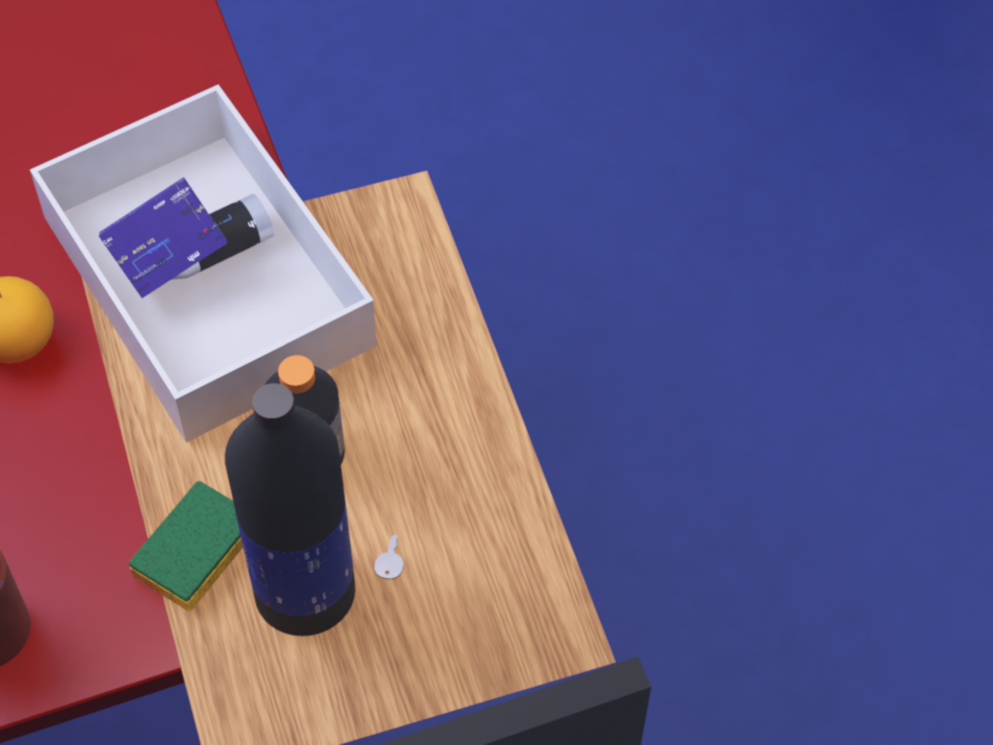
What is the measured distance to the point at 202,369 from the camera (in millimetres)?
1819

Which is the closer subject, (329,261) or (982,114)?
(329,261)

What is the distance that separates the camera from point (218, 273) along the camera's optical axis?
1.878 m

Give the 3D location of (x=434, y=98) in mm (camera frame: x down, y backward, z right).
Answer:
(-435, -3114, -98)

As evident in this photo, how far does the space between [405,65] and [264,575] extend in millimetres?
1689

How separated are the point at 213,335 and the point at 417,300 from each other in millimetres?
195

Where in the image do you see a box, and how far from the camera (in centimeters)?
(162,237), 180.4 centimeters

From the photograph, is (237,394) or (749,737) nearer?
(237,394)

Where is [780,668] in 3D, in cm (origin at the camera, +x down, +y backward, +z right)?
(39.0, -258.9, 37.5)

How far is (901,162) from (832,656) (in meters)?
0.854

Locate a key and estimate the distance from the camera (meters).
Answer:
(389, 562), 1.712 meters

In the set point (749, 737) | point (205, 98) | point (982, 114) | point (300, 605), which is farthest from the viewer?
point (982, 114)

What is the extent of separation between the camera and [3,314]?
1.769m

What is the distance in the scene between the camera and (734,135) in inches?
121.16

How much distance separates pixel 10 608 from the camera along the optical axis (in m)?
1.610

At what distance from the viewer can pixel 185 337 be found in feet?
6.030

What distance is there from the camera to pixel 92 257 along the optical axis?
6.192ft

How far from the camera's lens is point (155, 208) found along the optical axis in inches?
70.76

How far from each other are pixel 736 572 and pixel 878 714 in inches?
10.53
